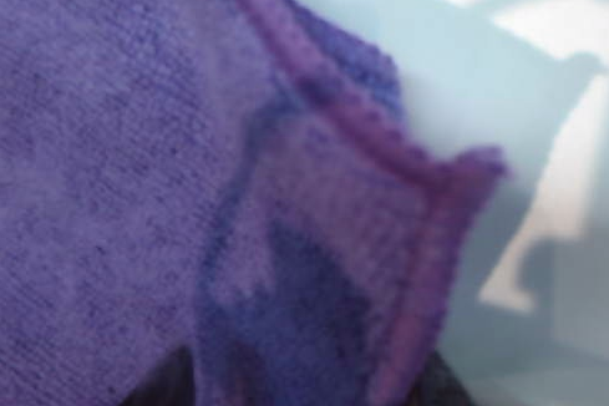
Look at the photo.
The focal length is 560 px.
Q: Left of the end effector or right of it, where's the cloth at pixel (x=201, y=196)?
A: Left
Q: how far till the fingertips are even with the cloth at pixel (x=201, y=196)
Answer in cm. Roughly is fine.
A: Around 3 cm
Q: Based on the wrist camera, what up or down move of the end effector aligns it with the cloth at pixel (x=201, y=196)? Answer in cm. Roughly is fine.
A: 1 cm up
